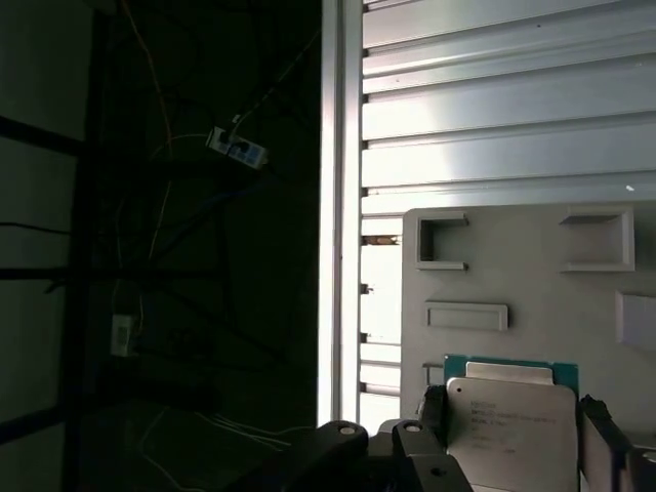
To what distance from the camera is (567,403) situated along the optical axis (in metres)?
0.136

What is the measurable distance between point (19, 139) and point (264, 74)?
0.769m

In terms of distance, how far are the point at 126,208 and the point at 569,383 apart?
5.030 ft

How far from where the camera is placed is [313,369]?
46.42 inches

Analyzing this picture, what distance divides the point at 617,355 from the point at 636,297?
43 mm

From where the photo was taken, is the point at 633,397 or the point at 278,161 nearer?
the point at 633,397

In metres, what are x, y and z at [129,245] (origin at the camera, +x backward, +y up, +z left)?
(-1.420, 0.029, 0.690)

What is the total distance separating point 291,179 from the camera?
1218 mm

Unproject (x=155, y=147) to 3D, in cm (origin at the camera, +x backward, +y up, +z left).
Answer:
(-140.6, 37.1, 59.4)

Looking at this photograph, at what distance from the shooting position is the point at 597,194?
0.887ft

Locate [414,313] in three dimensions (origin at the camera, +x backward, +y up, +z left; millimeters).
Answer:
(-300, -44, -65)

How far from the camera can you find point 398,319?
314mm

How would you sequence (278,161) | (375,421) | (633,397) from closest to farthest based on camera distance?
(633,397), (375,421), (278,161)

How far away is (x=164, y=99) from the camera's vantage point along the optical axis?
140.3 centimetres

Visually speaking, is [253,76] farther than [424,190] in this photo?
Yes

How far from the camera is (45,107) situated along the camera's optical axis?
1.282m

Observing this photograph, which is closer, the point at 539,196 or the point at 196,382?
the point at 539,196

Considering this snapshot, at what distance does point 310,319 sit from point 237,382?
312 millimetres

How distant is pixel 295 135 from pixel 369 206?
37.76 inches

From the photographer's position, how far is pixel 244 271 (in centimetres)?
125.4

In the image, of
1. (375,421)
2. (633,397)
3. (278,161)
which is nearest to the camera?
(633,397)

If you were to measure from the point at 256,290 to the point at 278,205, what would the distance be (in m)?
0.266

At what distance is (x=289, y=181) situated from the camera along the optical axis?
1220 mm
